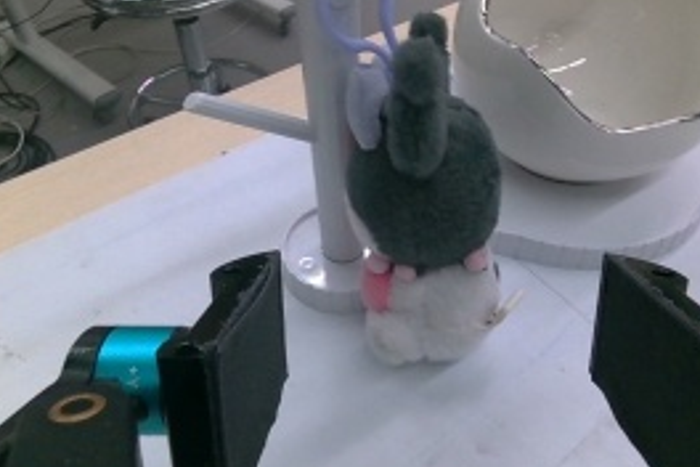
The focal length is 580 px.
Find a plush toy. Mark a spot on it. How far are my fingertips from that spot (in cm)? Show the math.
Where the fingertips would meet: at (433, 306), depth ≈ 11.4 cm
Plush toy: at (425, 173), depth ≈ 18.1 cm
Ahead = object depth - fingertip depth = 18.1 - 11.4 = 6.7 cm
Right of the fingertips ≈ 0.3 cm
Down from the fingertips ≈ -3.7 cm
Straight-line distance = √(ahead² + right² + down²) = √(6.7² + 0.3² + (-3.7)²) = 7.7 cm
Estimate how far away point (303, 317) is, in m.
0.260
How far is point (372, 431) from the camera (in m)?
0.226
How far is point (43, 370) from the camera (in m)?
0.241
